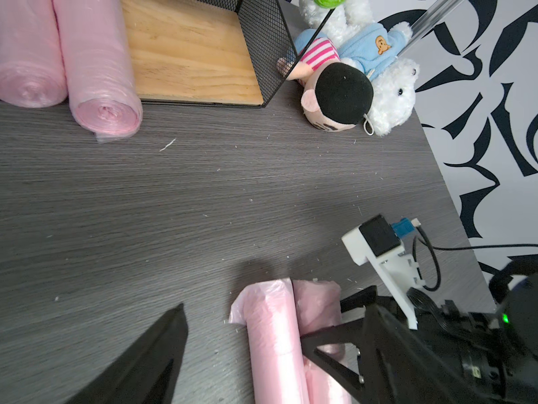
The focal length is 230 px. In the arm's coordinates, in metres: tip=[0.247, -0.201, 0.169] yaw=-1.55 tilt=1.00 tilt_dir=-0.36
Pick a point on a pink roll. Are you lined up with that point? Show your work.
Pink roll: at (105, 101)
Where the gripper would land, going straight down: (191, 312)
Gap right in the image ~ -0.102 m
Gap up in the image ~ 0.148 m
Image right, in the arm's axes = (cos(yaw), sin(yaw)) = (cos(-1.55), sin(-1.55)) = (0.021, -1.000)
Image up, in the arm's axes = (-sin(yaw), cos(yaw)) = (1.000, 0.021)
Move = gap right * image right + gap up * image up = -0.102 * (0.021, -1.000) + 0.148 * (1.000, 0.021) = (0.146, 0.105) m
New position = tip + move = (0.247, -0.201) + (0.146, 0.105) = (0.393, -0.096) m
Distance to move = sqrt(0.146**2 + 0.105**2) = 0.180 m
Lined up (within 0.02 m)? 0.180 >= 0.02, so no
